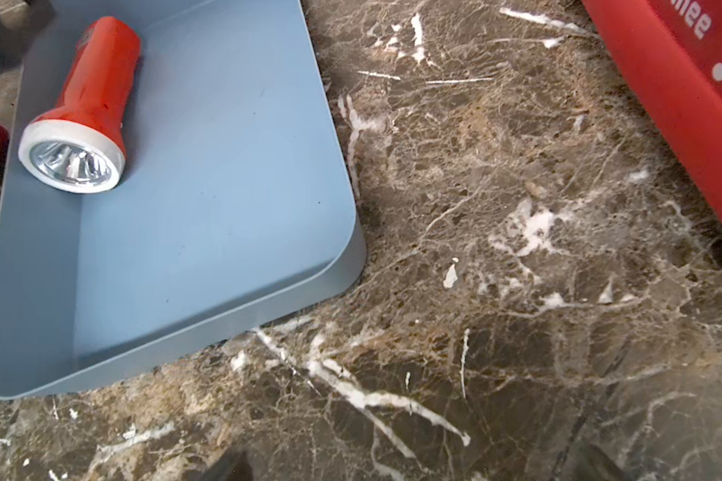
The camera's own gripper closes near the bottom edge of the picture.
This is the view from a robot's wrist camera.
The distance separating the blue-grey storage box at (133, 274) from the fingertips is 0.216 metres.
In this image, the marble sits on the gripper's right.
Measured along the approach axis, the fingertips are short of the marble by 0.091 metres.
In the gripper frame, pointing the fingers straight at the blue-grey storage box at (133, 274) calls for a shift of 0.161 metres to the left and 0.035 metres down.
